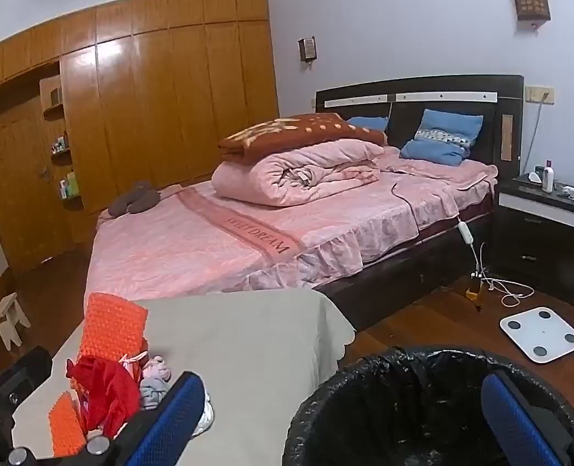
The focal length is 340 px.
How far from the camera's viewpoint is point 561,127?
1.21 meters

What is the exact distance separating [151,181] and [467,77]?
9.641 ft

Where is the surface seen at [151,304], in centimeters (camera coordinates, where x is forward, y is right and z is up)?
(69.3, -30.5, -14.7)

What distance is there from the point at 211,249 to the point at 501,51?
5.821 feet

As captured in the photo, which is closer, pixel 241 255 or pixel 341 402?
pixel 341 402

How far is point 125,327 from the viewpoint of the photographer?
42.8cm

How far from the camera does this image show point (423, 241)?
1321 millimetres

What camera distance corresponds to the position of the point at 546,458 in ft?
0.16

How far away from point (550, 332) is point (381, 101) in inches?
75.01

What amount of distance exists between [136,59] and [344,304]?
3.16 m

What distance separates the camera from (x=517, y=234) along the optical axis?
1275 millimetres

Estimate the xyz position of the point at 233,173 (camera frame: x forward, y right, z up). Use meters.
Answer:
(1.526, -0.248, 0.274)

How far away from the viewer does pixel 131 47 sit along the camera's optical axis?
2.76 m

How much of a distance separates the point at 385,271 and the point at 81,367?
109.3cm

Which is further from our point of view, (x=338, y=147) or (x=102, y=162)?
(x=102, y=162)

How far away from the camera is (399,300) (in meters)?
1.32

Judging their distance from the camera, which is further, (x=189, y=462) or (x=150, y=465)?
(x=189, y=462)

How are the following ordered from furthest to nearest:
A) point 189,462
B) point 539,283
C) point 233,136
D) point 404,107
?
point 404,107 > point 233,136 > point 539,283 > point 189,462

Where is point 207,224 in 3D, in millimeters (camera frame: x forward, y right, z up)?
(1389, -334, 42)

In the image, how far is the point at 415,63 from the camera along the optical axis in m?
1.94

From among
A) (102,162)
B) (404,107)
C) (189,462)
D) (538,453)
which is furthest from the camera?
(102,162)

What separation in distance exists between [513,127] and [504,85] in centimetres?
24.9

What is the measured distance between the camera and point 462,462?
13.17 inches
